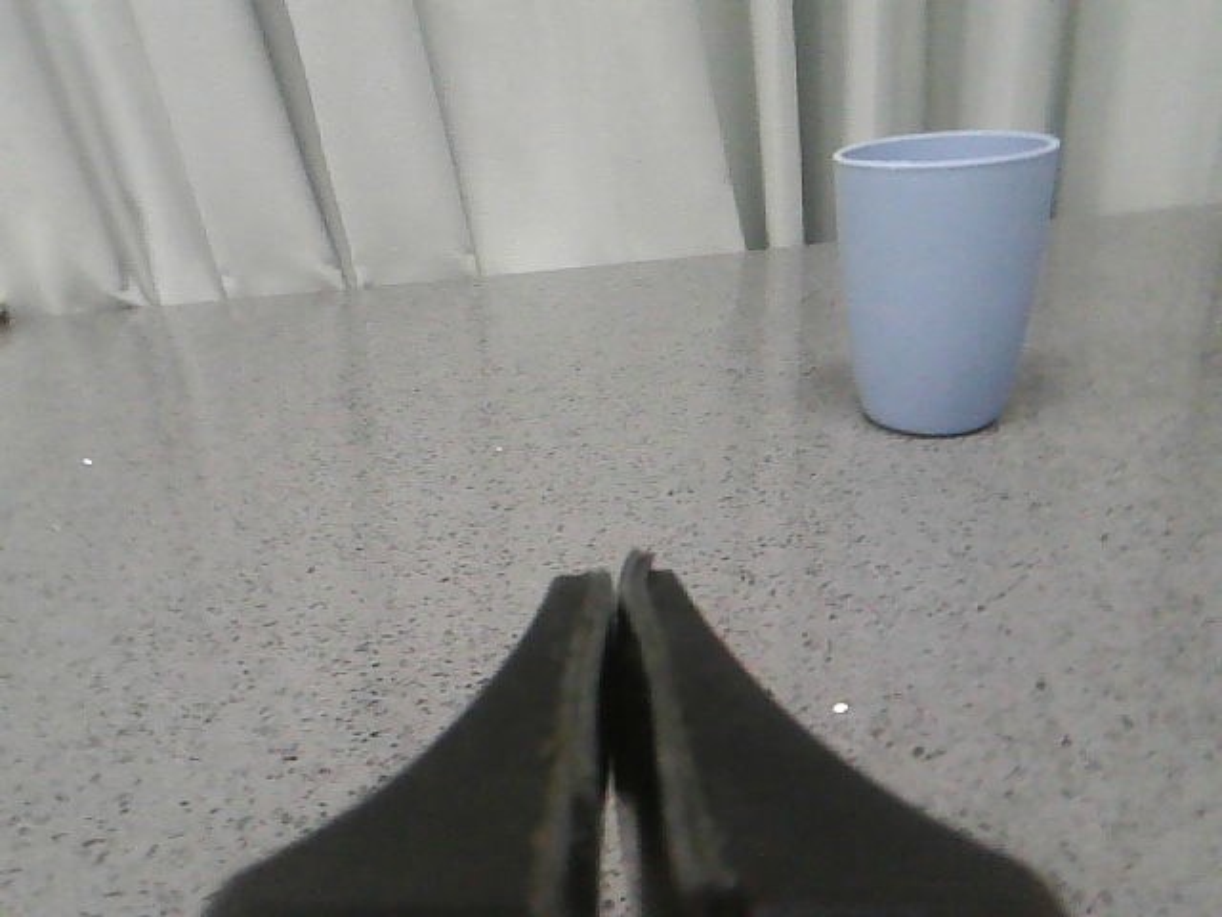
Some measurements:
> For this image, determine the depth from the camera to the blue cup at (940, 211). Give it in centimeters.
32.0 cm
